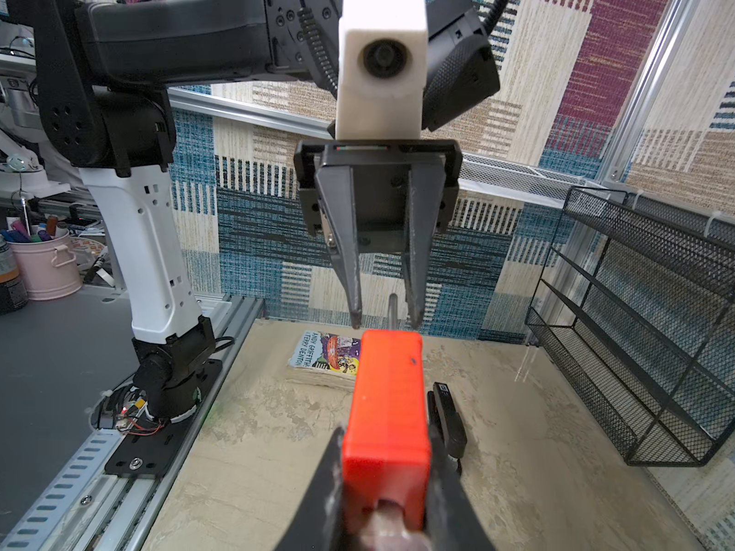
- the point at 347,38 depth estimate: 12.0 cm
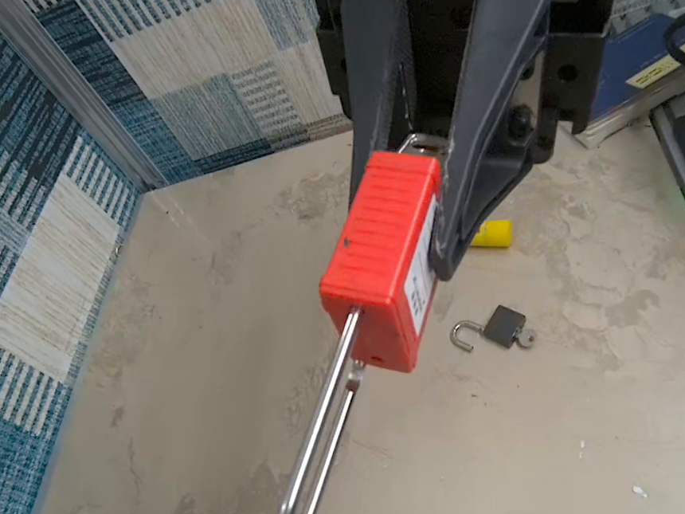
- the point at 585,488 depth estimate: 38.4 cm
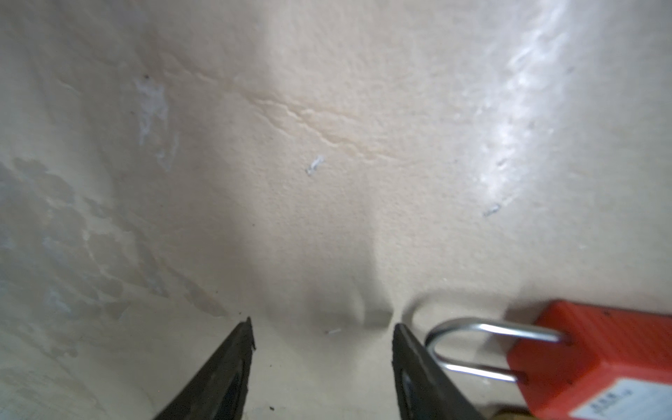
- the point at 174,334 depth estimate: 12.9 cm
